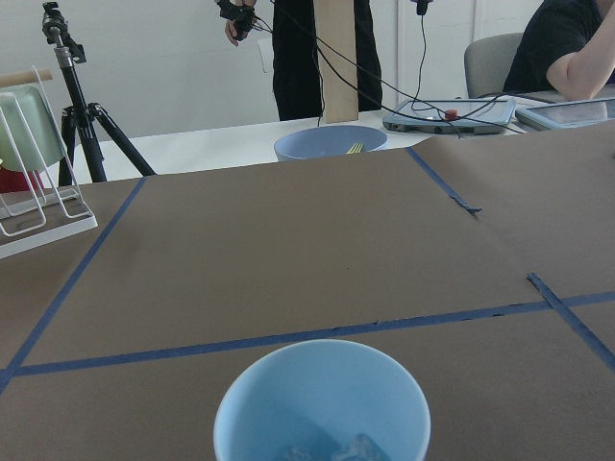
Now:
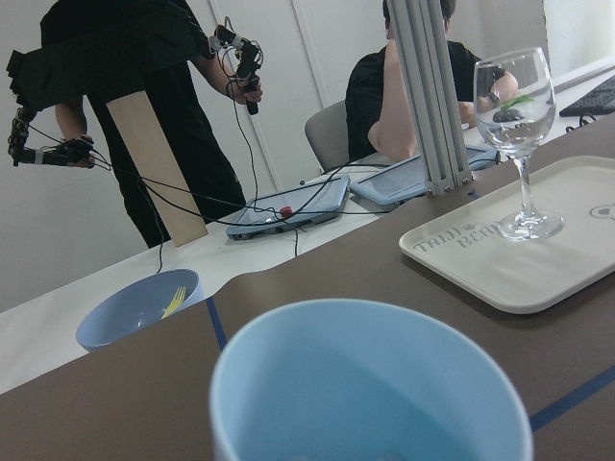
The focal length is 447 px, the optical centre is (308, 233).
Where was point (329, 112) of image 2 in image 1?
[494, 42]
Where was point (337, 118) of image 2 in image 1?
[501, 50]
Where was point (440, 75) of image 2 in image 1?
out of view
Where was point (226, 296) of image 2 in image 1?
[426, 148]
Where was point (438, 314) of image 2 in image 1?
out of view
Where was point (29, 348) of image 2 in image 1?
[196, 163]
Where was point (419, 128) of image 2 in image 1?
out of view
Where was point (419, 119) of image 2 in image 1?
out of view
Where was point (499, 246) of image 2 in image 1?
out of view
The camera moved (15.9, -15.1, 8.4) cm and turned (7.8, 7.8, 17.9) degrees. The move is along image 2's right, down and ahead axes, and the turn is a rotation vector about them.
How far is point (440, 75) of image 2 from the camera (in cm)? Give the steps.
Match in image 1: out of view, so can't triangulate
Depth ≈ 61.5 cm
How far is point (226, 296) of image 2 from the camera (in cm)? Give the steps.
Match in image 1: (426, 148)
Lens distortion: small
Corrected for the turn = (426, 148) rotated by (-7.8, -7.8, -17.9) degrees = (341, 189)
Shift in x = 341 - 226 = 115 px
Pixels from centre = 341 - 308 = 33 px
Depth = (focal length · move right - pixels from centre · move ahead) / shift = (447 · 15.9 - 33 · 8.4) / 115 = (7107.3 - 277.2) / 115 = 6830.1 / 115 = 59.4 cm
